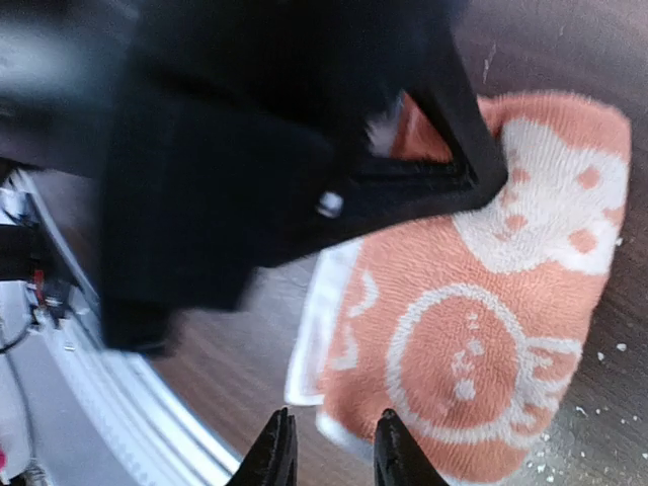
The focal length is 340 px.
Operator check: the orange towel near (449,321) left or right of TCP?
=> right
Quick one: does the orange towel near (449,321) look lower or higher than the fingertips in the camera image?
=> higher
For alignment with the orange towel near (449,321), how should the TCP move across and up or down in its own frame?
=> right: 1.4 in, up: 1.0 in
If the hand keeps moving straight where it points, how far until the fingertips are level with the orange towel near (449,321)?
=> 0.7 in
